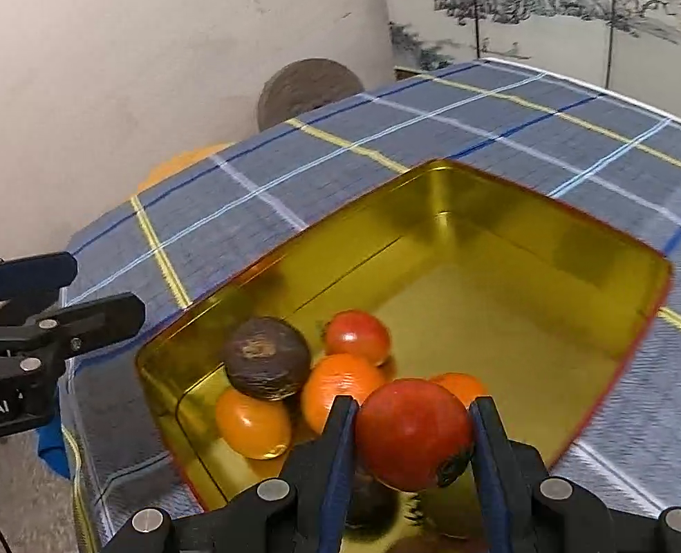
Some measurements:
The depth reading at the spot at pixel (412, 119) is 46.3 centimetres.
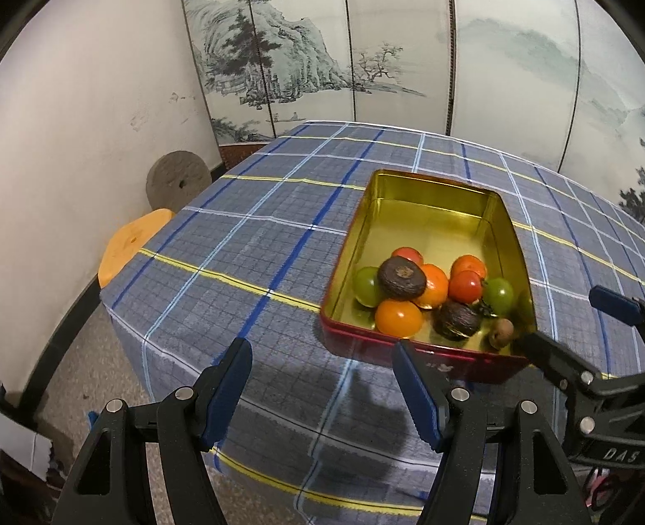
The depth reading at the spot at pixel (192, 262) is 30.2 centimetres.
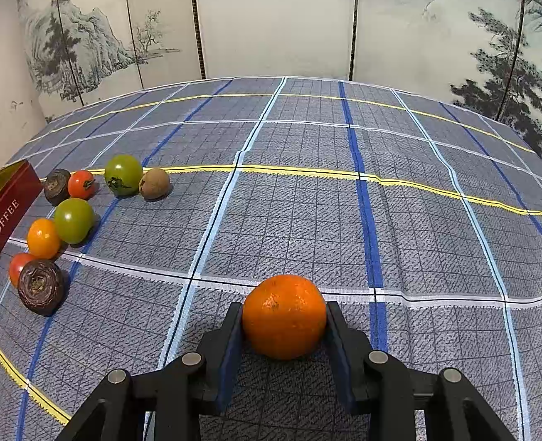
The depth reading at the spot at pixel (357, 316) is 11.9 centimetres.
